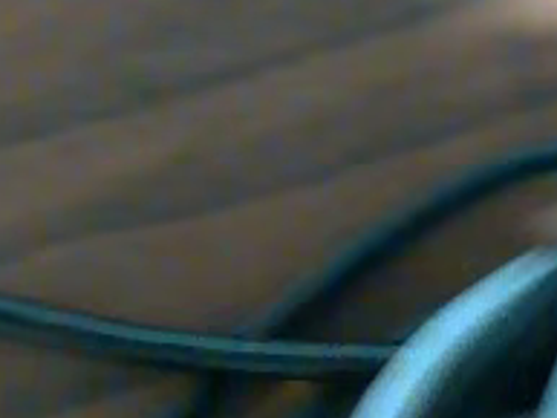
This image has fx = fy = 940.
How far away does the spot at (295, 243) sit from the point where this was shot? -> 11.1 centimetres
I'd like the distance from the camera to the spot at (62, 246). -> 11.3 centimetres
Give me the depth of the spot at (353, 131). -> 11.2 centimetres
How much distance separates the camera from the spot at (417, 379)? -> 9.6 centimetres
